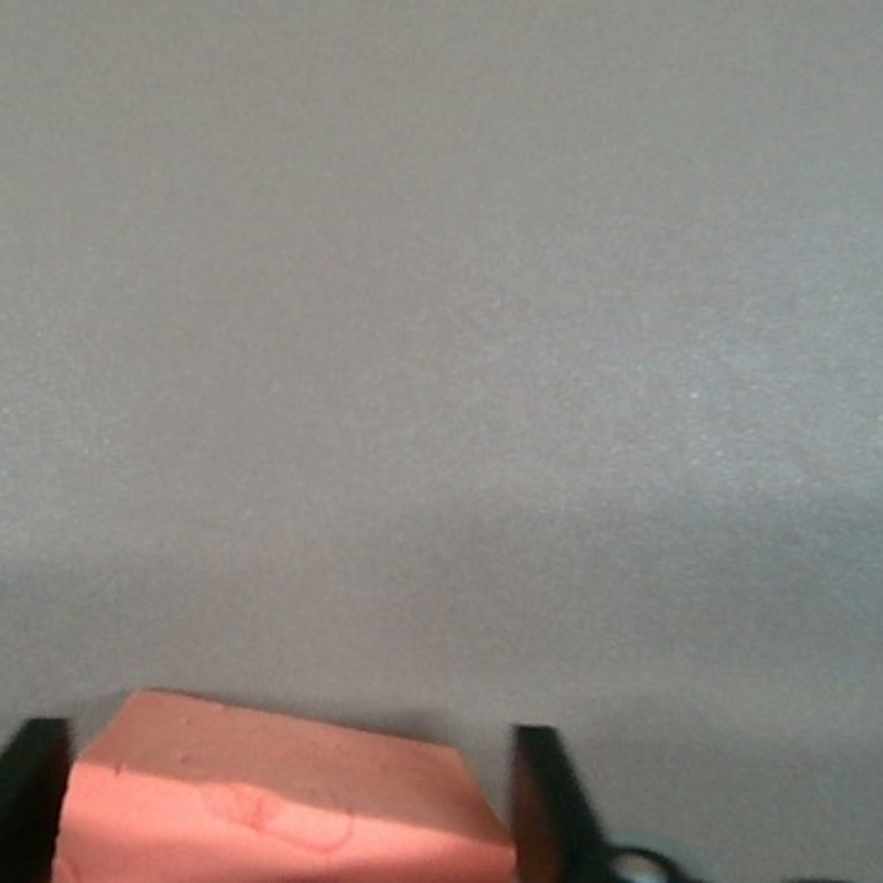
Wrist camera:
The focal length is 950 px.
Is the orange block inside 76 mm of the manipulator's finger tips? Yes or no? yes
